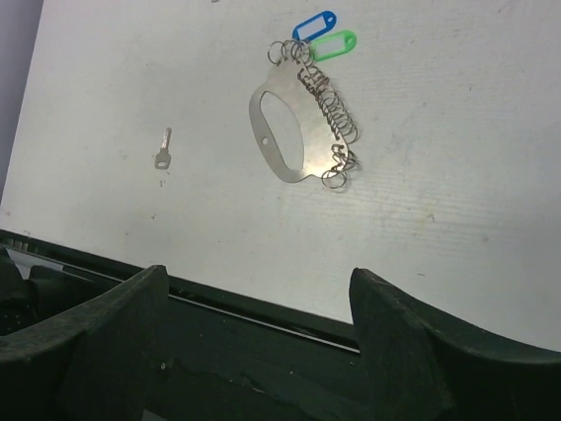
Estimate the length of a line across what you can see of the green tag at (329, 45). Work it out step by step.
True span ≈ 4.5 cm
Edge pixels: (312, 51), (355, 38)
Apparent span = sqrt((355 - 312)^2 + (51 - 38)^2) = 45 px
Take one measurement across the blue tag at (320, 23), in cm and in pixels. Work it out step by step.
True span ≈ 4.8 cm
Edge pixels: (294, 38), (336, 16)
Apparent span = sqrt((336 - 294)^2 + (38 - 16)^2) = 47 px
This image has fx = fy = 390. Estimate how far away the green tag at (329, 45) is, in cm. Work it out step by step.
Depth = focal length * true span / apparent span = 390 * 4.5 / 45 = 39.0 cm
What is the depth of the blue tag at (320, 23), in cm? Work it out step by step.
Depth = focal length * true span / apparent span = 390 * 4.8 / 47 = 39.8 cm
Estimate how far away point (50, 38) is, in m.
0.647
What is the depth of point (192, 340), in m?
0.435
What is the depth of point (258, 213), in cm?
41.4
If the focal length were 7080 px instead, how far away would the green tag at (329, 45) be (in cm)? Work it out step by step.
Depth = focal length * true span / apparent span = 7080 * 4.5 / 45 = 708.0 cm
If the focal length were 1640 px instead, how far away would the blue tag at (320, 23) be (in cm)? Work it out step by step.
Depth = focal length * true span / apparent span = 1640 * 4.8 / 47 = 167.5 cm
